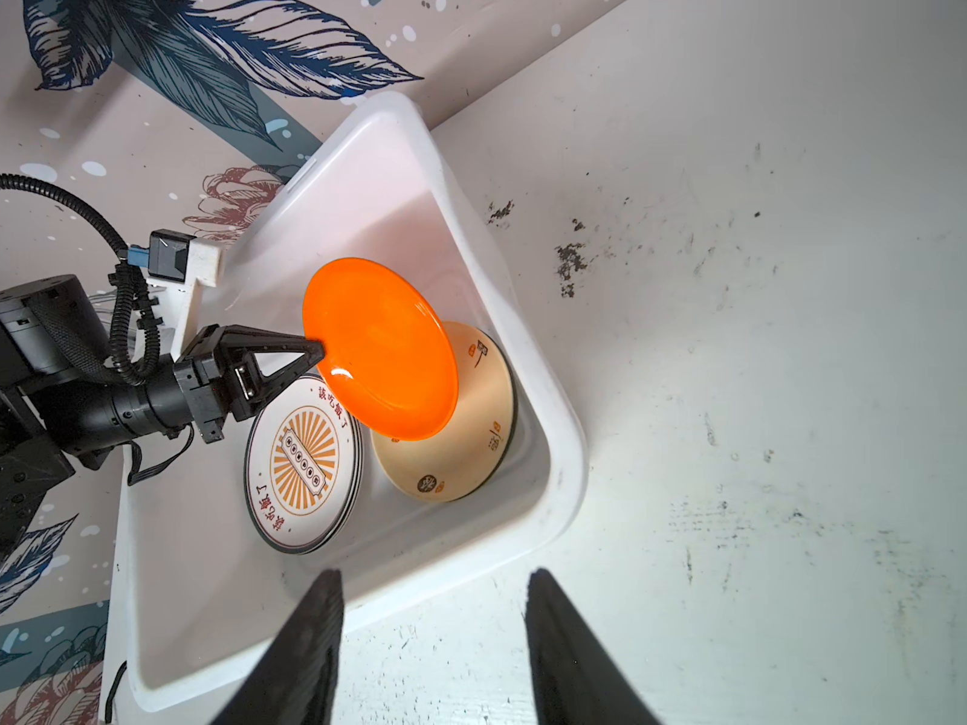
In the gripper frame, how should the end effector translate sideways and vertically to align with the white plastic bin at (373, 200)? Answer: 0.050 meters left; 0.040 meters up
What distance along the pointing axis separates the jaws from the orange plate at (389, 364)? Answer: 0.240 meters
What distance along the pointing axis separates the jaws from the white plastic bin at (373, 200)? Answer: 0.325 meters
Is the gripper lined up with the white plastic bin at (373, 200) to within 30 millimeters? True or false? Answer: false
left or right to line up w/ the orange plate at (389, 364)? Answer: left
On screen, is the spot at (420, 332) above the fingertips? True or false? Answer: true
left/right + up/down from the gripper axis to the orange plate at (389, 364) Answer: 0.034 meters left; 0.071 meters down
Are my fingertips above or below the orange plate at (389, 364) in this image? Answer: below
